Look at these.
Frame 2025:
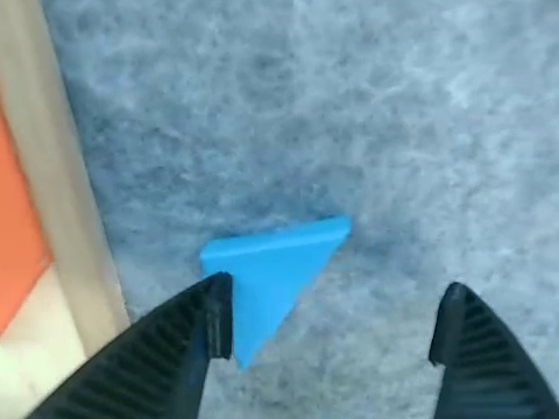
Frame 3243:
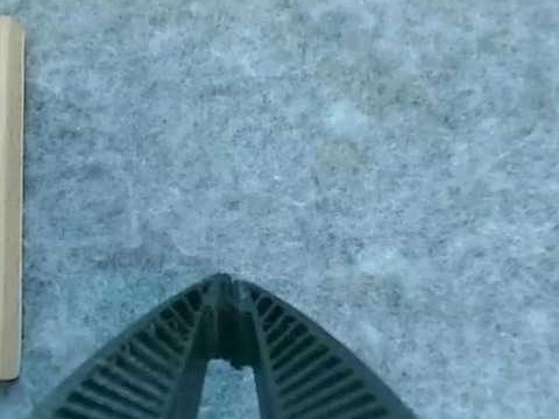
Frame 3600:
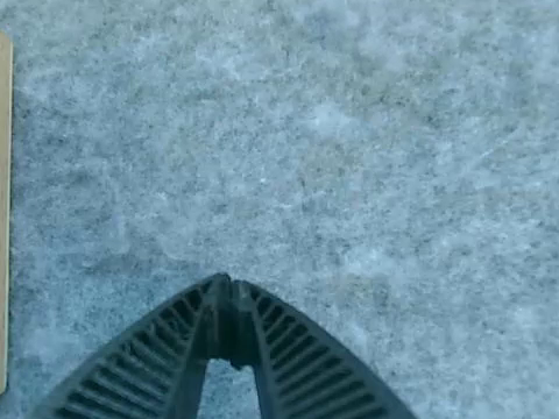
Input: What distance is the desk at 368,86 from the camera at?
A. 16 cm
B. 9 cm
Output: A.
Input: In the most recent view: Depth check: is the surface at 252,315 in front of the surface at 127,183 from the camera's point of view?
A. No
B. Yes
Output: B.
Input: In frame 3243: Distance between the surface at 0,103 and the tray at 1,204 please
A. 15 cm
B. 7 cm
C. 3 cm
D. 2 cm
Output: C.
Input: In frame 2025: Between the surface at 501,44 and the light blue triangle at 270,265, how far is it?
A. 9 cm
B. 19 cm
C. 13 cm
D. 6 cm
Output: D.
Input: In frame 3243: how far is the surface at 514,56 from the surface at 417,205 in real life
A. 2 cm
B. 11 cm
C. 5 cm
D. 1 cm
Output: C.
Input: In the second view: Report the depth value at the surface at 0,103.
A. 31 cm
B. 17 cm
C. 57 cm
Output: B.
